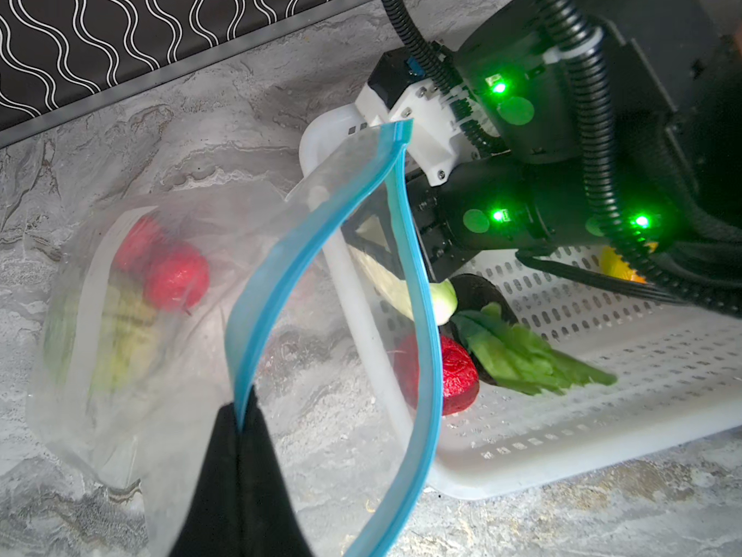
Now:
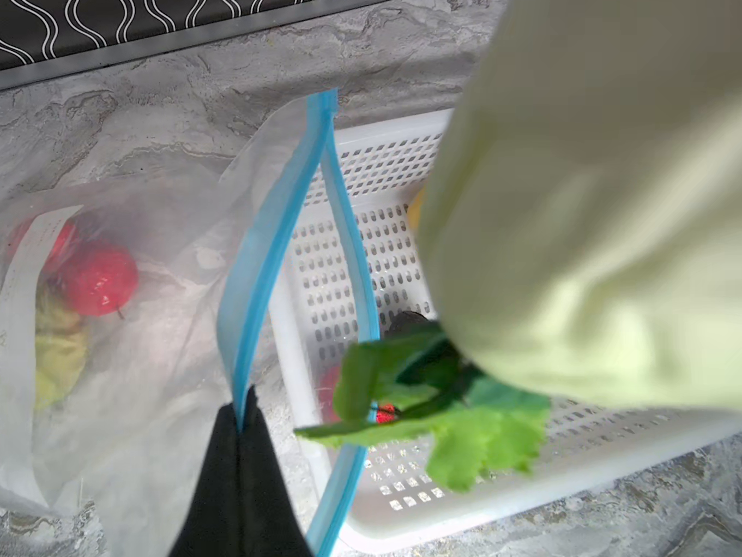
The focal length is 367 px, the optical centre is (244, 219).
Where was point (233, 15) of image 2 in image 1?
[269, 21]
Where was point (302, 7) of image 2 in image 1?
[334, 3]
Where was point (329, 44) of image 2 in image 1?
[364, 31]
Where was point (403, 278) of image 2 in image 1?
hidden
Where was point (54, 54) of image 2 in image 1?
[117, 81]
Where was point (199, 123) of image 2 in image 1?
[247, 121]
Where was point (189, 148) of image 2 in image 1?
[240, 144]
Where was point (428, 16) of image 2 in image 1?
out of view
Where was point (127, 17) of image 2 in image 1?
[175, 39]
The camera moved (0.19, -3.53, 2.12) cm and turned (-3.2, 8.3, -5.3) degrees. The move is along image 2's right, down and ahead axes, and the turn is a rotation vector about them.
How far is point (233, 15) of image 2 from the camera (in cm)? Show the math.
Match in image 1: (269, 21)
Lens distortion: small, but non-square pixels can throw off triangulation
Depth by eye ≈ 44.7 cm
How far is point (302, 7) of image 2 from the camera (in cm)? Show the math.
Match in image 1: (334, 3)
Lens distortion: small, but non-square pixels can throw off triangulation
Depth by eye ≈ 45.3 cm
